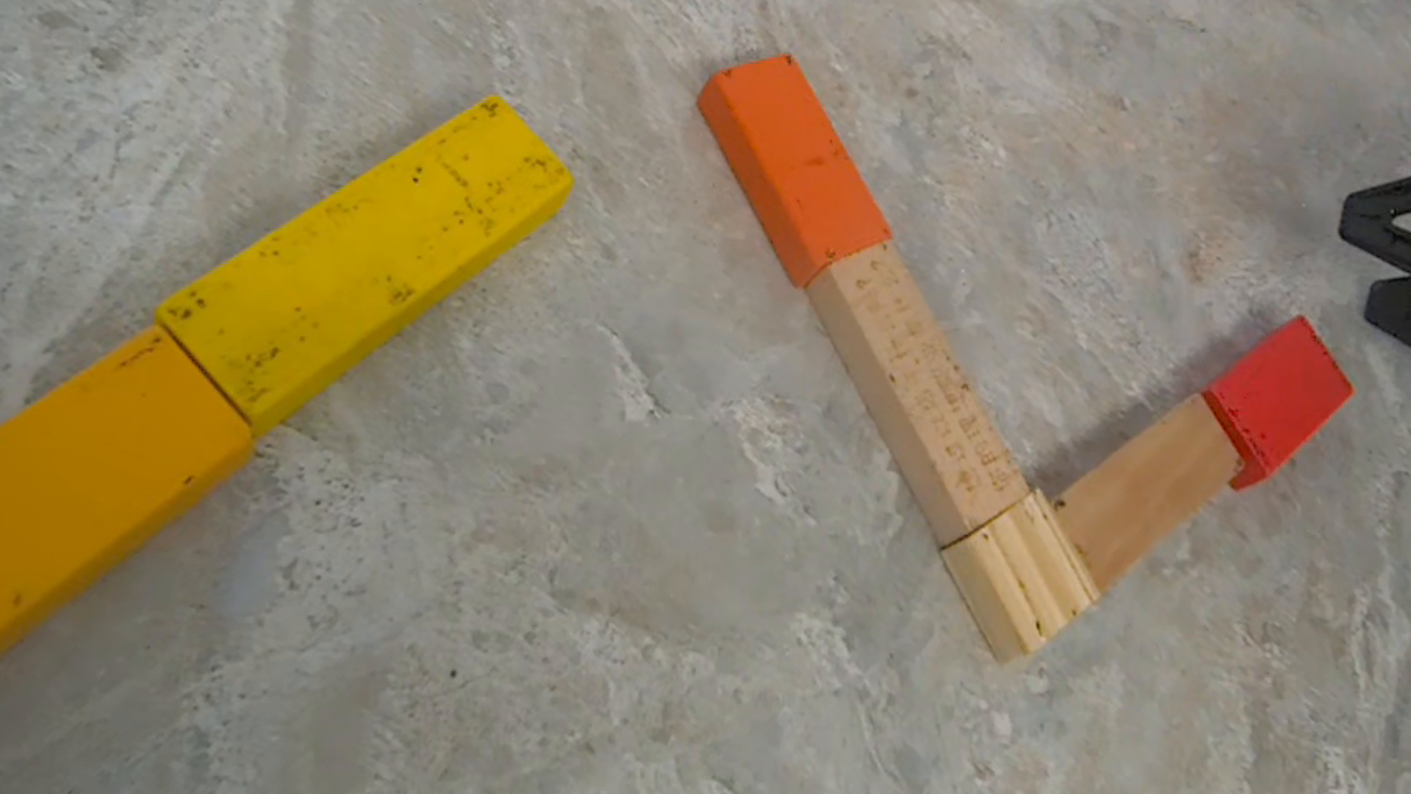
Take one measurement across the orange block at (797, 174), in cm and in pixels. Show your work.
Real size ≈ 5.9 cm
Opposite edges: (737, 65), (842, 256)
Apparent size = √((842 − 737)² + (256 − 65)²) = 218 px
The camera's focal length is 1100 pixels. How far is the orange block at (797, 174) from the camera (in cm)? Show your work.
Distance = focal length × real size ÷ apparent size = 1100 × 5.9 ÷ 218 = 29.8 cm
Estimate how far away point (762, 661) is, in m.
0.255
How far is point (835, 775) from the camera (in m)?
0.250
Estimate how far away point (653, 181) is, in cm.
30.0
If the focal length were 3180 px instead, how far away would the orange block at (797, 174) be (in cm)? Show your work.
Distance = focal length × real size ÷ apparent size = 3180 × 5.9 ÷ 218 = 86.1 cm
